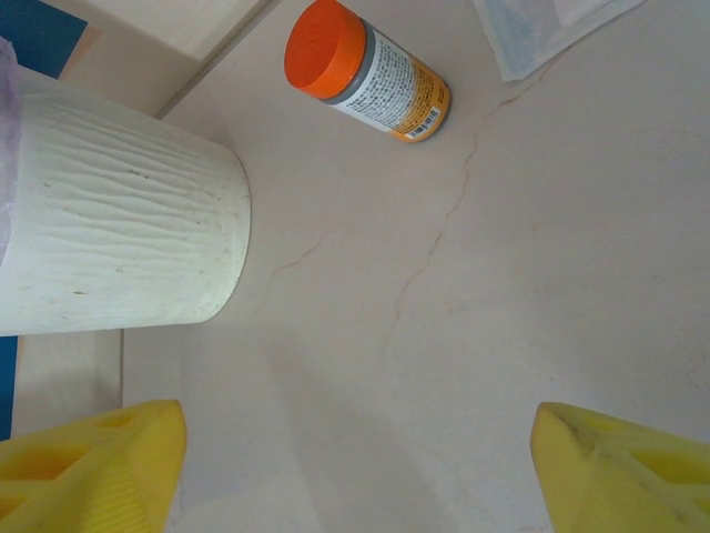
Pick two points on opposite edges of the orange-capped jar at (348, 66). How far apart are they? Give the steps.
True size: about 11.4 cm
Edge pixels: (293, 28), (437, 128)
Size in pixels = sqrt((437 - 293)^2 + (128 - 28)^2) = 175 px
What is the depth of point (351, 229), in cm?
36.2
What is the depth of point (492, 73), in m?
0.28
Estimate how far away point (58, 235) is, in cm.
32.7
